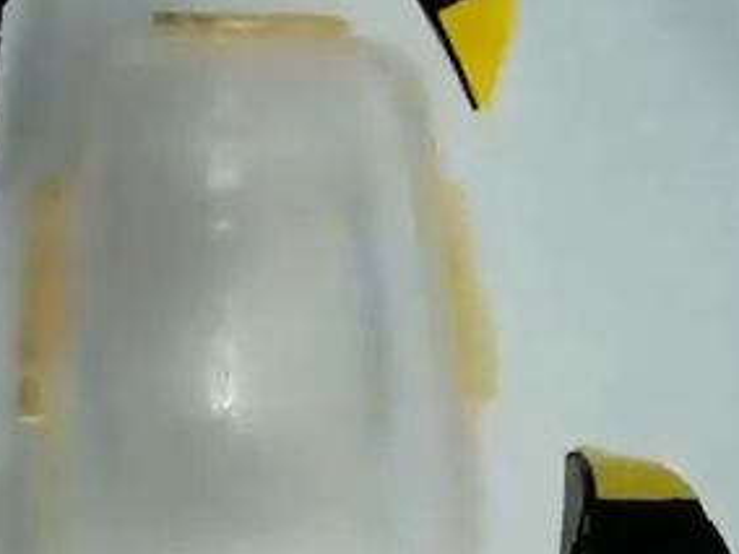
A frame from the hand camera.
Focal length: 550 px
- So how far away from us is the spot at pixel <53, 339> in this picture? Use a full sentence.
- The distance between the lens and the spot at pixel <53, 339> is 17.7 cm.
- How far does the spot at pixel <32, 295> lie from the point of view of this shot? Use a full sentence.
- The spot at pixel <32, 295> sits 17.6 cm from the camera.
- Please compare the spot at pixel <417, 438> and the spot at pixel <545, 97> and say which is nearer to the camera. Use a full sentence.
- For the spot at pixel <417, 438> versus the spot at pixel <545, 97>, closer to the camera is the spot at pixel <417, 438>.
